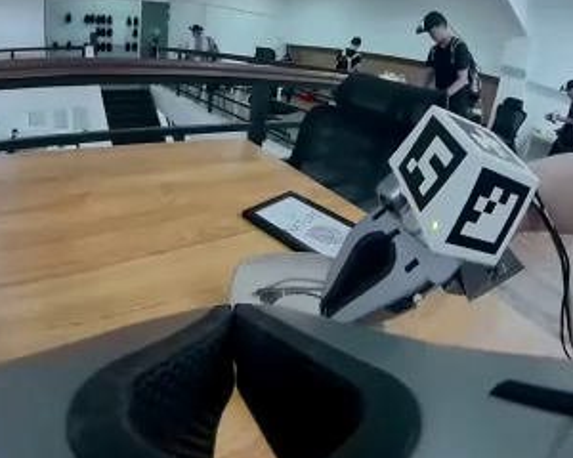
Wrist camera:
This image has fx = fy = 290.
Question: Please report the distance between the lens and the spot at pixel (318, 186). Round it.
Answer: 74 centimetres or so.

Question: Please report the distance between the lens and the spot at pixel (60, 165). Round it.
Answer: 54 centimetres or so.

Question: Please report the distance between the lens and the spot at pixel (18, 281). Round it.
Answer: 28 centimetres or so.

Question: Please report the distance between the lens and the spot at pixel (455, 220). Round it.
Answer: 16 centimetres or so.

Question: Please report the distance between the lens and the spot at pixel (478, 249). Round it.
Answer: 17 centimetres or so.

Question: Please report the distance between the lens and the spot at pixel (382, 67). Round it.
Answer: 525 centimetres or so.

